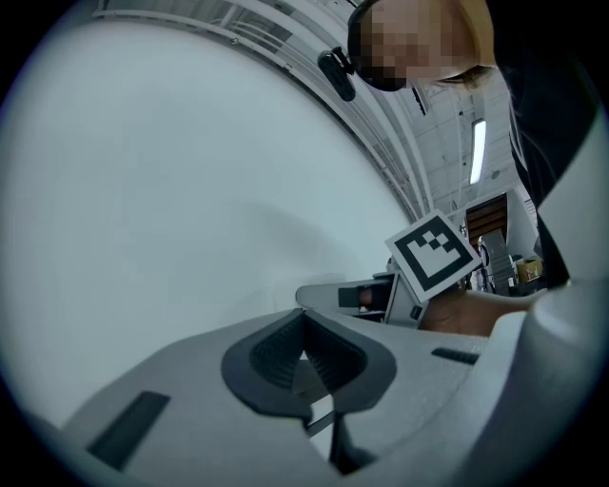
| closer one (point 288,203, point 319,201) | Point 288,203 |
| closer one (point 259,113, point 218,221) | Point 218,221 |
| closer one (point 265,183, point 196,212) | Point 196,212 |
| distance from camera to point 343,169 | 0.53 m |
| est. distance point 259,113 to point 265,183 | 0.24 m |
